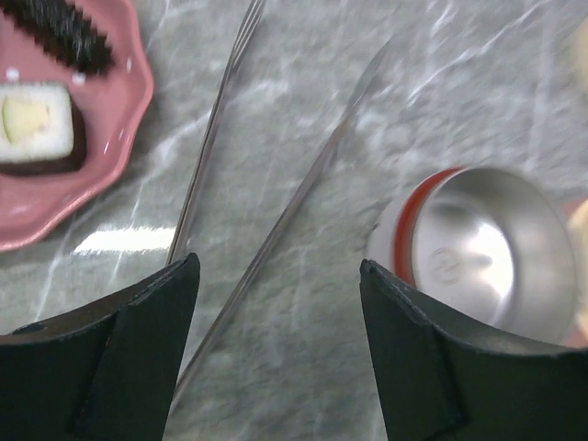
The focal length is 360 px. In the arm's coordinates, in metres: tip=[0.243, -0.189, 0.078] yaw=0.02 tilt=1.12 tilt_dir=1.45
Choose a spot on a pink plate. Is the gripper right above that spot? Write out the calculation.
Pink plate: pixel (101, 184)
Where the gripper would land: (251, 276)
Error right in the picture ≈ -0.081 m
Error up in the picture ≈ 0.042 m
Picture right, in the arm's axes = (cos(yaw), sin(yaw)) = (cos(0.02), sin(0.02)) = (1.000, 0.020)
Picture up, in the arm's axes = (-sin(yaw), cos(yaw)) = (-0.020, 1.000)
Move = error right × picture right + error up × picture up = -0.081 × (1.000, 0.020) + 0.042 × (-0.020, 1.000) = (-0.082, 0.040) m
Target = tip + move = (0.243, -0.189) + (-0.082, 0.040) = (0.161, -0.149) m
Distance to move = √((-0.082)² + 0.040²) = 0.091 m
Lined up (within 0.02 m)? 0.091 ≥ 0.02, so no
